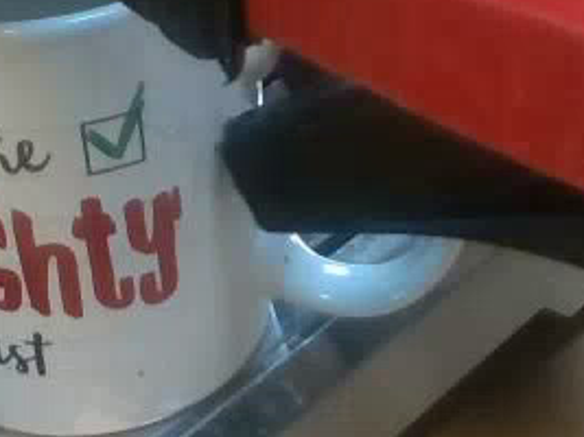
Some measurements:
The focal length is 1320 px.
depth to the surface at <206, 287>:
0.256 m.
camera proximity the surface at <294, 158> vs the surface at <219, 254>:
The surface at <294, 158>.
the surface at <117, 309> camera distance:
0.247 m.
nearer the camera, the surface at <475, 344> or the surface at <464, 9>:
The surface at <464, 9>.
